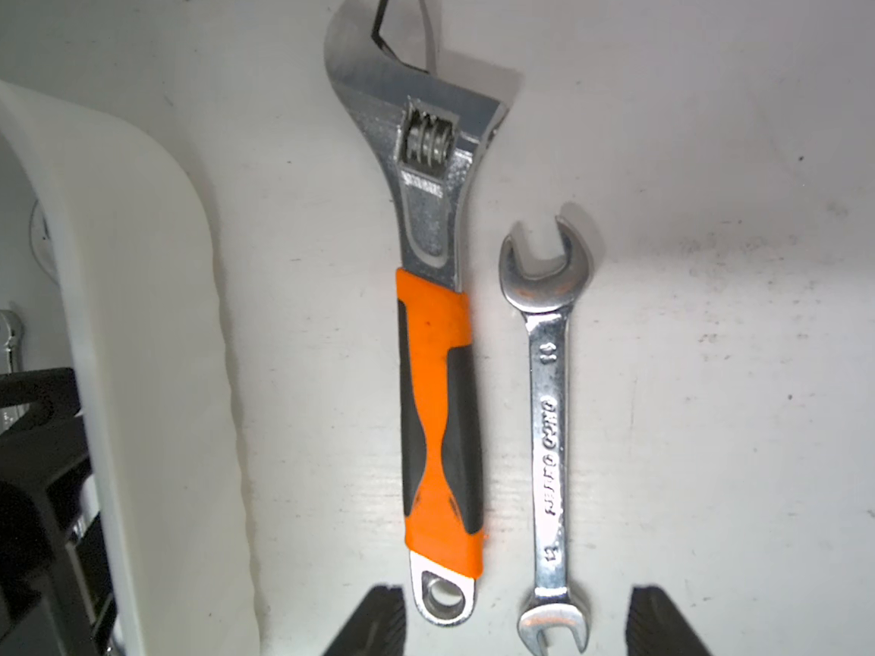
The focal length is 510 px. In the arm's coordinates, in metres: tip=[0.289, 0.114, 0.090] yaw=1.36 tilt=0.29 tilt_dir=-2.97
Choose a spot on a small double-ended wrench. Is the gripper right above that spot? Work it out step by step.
Small double-ended wrench: at (549, 424)
Going straight down, the gripper lands at: (532, 435)
Offset right in the picture ≈ 0.005 m
Offset up in the picture ≈ 0.004 m
Picture right, in the arm's axes = (cos(yaw), sin(yaw)) = (cos(1.36), sin(1.36)) = (0.209, 0.978)
Picture up, in the arm's axes = (-sin(yaw), cos(yaw)) = (-0.978, 0.209)
Move = offset right × picture right + offset up × picture up = 0.005 × (0.209, 0.978) + 0.004 × (-0.978, 0.209) = (-0.003, 0.006) m
New position = tip + move = (0.289, 0.114) + (-0.003, 0.006) = (0.286, 0.120) m
Distance to move = √((-0.003)² + 0.006²) = 0.007 m
Lined up (within 0.02 m)? 0.007 < 0.02, so yes
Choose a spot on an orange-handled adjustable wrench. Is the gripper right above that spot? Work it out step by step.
Orange-handled adjustable wrench: at (435, 384)
Going straight down, the gripper lands at: (532, 435)
Offset right in the picture ≈ -0.032 m
Offset up in the picture ≈ 0.019 m
Picture right, in the arm's axes = (cos(yaw), sin(yaw)) = (cos(1.36), sin(1.36)) = (0.209, 0.978)
Picture up, in the arm's axes = (-sin(yaw), cos(yaw)) = (-0.978, 0.209)
Move = offset right × picture right + offset up × picture up = -0.032 × (0.209, 0.978) + 0.019 × (-0.978, 0.209) = (-0.025, -0.027) m
New position = tip + move = (0.289, 0.114) + (-0.025, -0.027) = (0.264, 0.087) m
Distance to move = √((-0.025)² + (-0.027)²) = 0.037 m
Lined up (within 0.02 m)? 0.037 ≥ 0.02, so no
